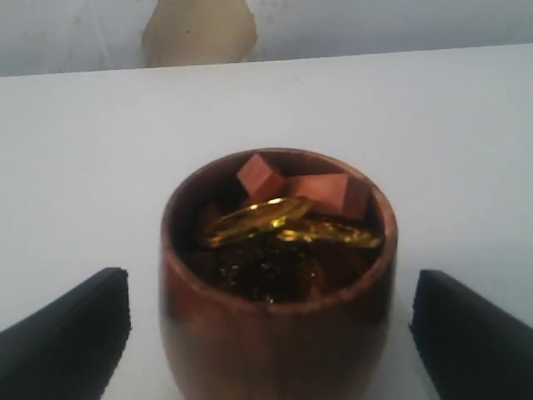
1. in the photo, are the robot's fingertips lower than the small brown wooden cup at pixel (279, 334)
no
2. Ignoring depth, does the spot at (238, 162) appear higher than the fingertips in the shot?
yes
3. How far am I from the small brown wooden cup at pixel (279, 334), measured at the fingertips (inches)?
approx. 1.0 inches
